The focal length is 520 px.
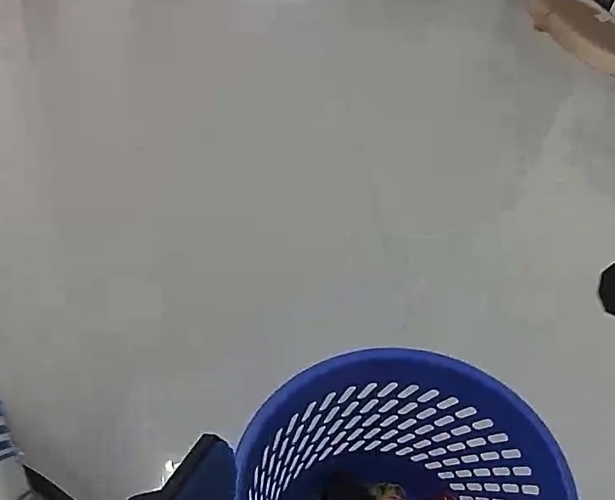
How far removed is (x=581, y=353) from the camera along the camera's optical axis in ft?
2.358

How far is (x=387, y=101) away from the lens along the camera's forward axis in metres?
1.161

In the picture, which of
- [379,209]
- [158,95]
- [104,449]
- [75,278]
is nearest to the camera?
[104,449]

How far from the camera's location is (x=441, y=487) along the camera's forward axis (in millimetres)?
481

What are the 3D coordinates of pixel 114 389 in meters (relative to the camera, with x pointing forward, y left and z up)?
(0.631, 0.258, -0.170)

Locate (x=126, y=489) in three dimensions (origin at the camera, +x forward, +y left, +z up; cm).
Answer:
(54.0, 22.5, -26.5)

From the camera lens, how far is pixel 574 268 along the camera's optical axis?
0.849 metres

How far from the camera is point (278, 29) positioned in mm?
1396

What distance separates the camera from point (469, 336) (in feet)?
2.398

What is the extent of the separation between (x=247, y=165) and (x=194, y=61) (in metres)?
0.447

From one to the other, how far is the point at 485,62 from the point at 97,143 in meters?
1.058

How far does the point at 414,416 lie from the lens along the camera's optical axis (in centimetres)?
44.1

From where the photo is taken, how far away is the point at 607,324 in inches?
30.09

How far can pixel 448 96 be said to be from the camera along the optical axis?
121.5 centimetres

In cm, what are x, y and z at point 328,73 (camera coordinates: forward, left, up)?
(123.2, -3.7, 43.0)

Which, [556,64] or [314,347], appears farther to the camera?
[556,64]

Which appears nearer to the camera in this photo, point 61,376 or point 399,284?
point 61,376

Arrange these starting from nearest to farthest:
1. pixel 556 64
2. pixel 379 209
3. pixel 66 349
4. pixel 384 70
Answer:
pixel 66 349
pixel 379 209
pixel 384 70
pixel 556 64

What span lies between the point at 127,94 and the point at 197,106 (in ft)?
0.607

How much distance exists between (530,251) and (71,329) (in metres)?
0.763

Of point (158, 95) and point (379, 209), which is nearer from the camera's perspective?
point (379, 209)

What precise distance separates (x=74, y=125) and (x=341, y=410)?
2.917ft

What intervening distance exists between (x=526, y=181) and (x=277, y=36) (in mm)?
788
